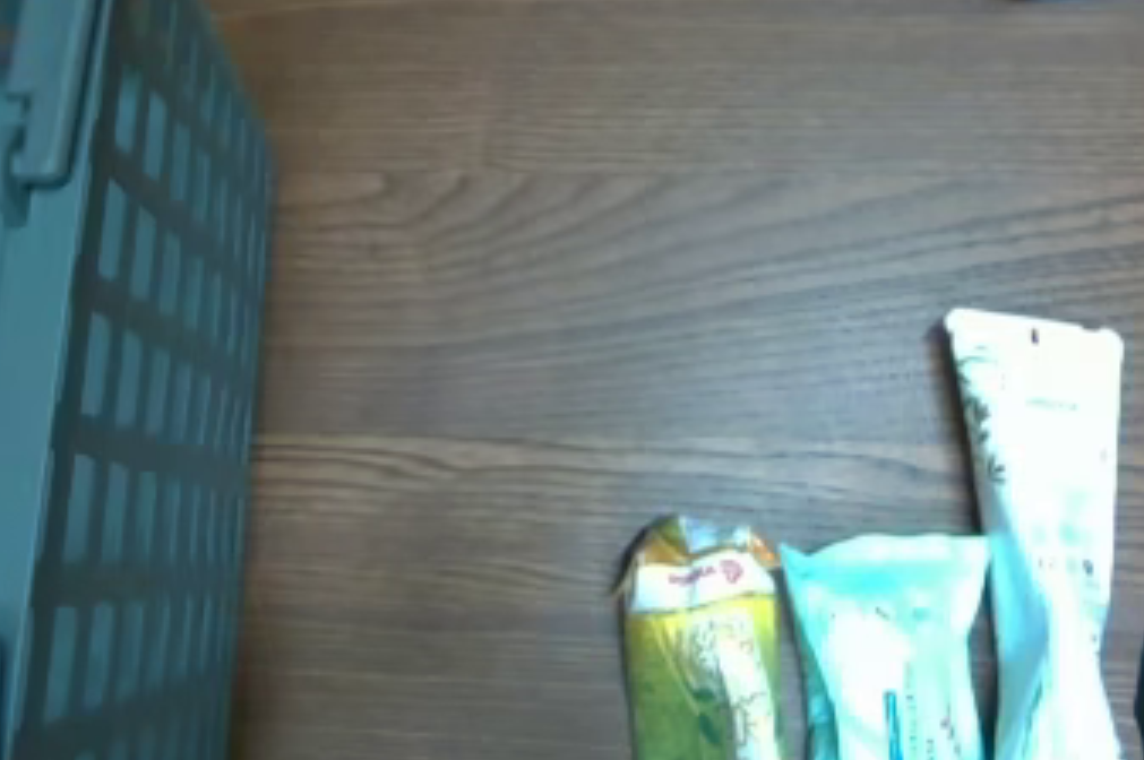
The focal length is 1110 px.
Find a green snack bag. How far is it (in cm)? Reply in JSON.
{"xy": [697, 585], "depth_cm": 42.0}
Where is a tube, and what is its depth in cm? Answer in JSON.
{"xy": [1037, 364], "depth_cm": 45.4}
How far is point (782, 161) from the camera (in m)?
0.509
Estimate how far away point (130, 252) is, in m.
0.303
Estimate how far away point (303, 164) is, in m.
0.525
